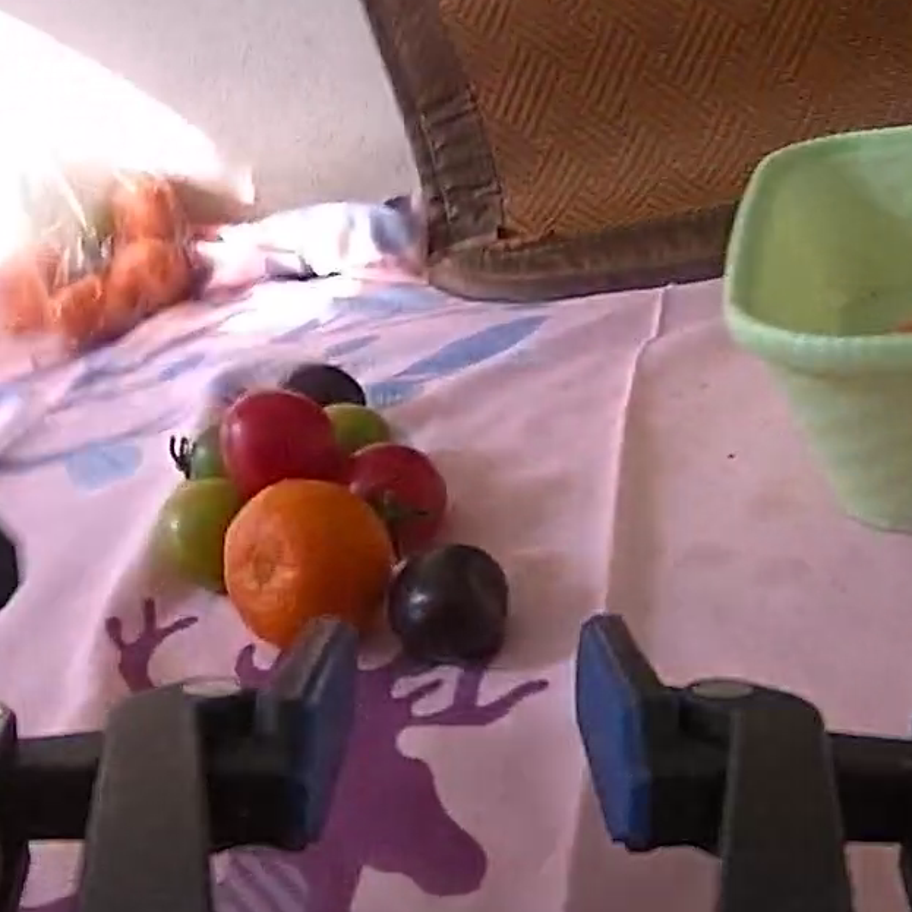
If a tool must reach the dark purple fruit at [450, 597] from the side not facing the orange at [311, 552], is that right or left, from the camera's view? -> right
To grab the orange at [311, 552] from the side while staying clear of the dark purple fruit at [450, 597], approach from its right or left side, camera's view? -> left
